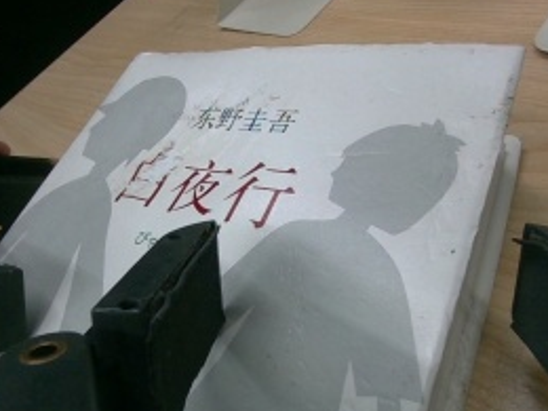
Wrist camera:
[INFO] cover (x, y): 327,232
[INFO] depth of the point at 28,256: 15.8 cm
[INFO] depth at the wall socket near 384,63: wall socket not found
